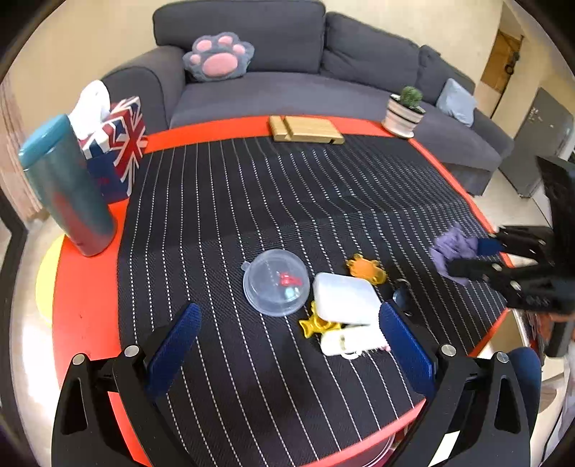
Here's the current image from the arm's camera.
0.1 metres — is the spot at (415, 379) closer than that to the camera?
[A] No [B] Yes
B
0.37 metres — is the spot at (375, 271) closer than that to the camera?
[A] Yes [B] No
A
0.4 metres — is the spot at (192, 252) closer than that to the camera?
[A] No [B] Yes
B
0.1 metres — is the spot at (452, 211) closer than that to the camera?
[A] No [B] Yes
A
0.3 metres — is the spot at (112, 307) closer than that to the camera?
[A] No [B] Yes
B
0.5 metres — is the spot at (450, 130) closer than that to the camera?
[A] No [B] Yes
A
